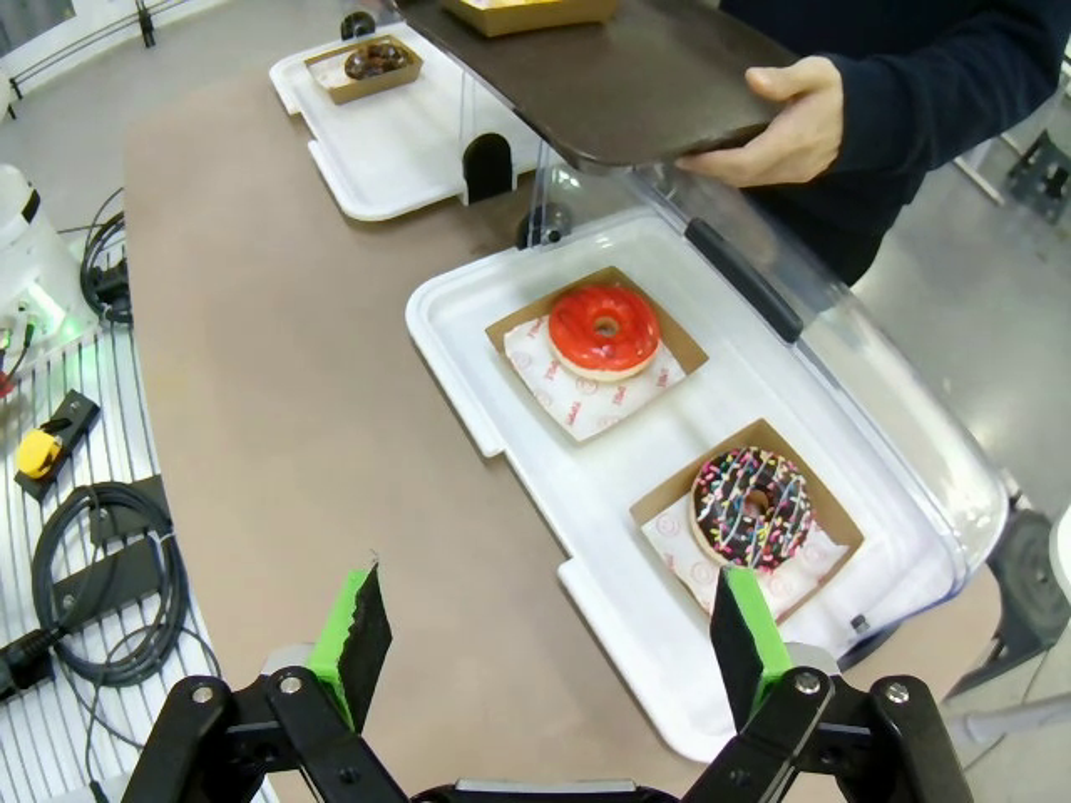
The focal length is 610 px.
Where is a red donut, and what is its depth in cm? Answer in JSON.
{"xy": [604, 327], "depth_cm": 49.9}
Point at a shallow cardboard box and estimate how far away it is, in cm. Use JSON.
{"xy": [834, 519], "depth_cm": 42.3}
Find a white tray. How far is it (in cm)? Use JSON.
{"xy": [385, 149], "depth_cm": 66.2}
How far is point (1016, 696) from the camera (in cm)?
110.9
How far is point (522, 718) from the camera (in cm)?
37.4
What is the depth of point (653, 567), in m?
0.425
